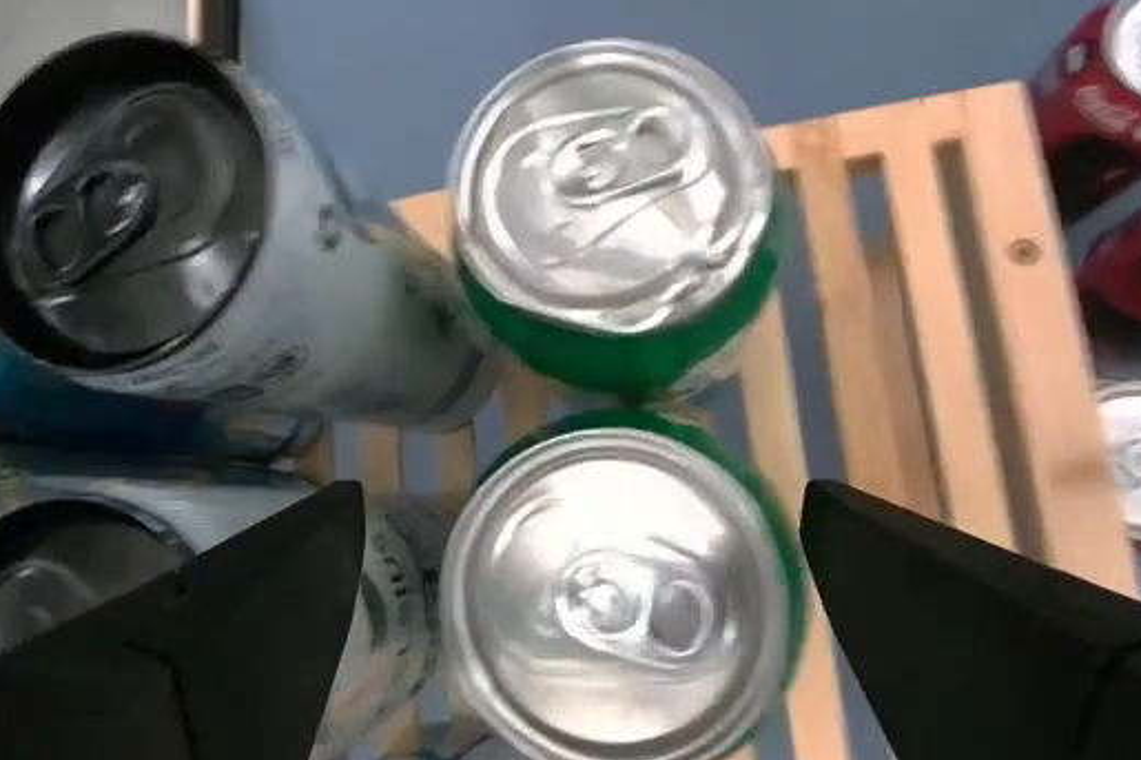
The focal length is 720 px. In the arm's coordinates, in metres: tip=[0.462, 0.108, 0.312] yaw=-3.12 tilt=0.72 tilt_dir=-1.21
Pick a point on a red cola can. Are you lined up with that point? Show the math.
Red cola can: at (1124, 85)
Going straight down, the gripper lands at: (593, 519)
Offset right in the picture ≈ 0.175 m
Offset up in the picture ≈ 0.171 m
Picture right, in the arm's axes = (cos(yaw), sin(yaw)) = (cos(-3.12), sin(-3.12)) = (-1.000, -0.022)
Picture up, in the arm's axes = (-sin(yaw), cos(yaw)) = (0.022, -1.000)
Move = offset right * picture right + offset up * picture up = 0.175 * (-1.000, -0.022) + 0.171 * (0.022, -1.000) = (-0.171, -0.175) m
Goal = tip + move = (0.462, 0.108) + (-0.171, -0.175) = (0.291, -0.067) m
Distance to move = sqrt((-0.171)^2 + (-0.175)^2) = 0.245 m
Lined up (within 0.02 m)? 0.245 >= 0.02, so no
